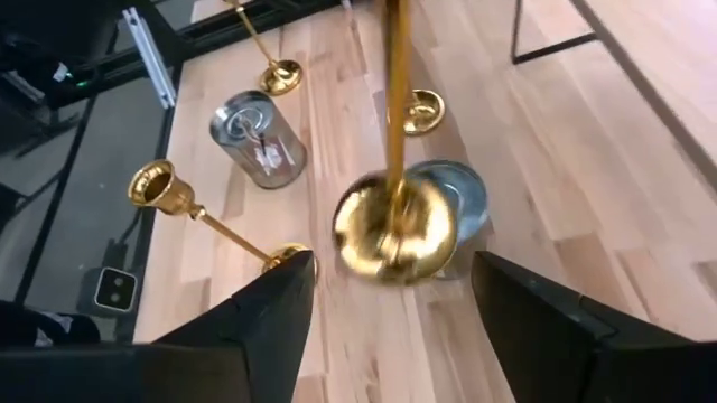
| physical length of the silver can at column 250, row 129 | 0.112 meters |
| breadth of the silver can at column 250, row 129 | 0.071 meters |
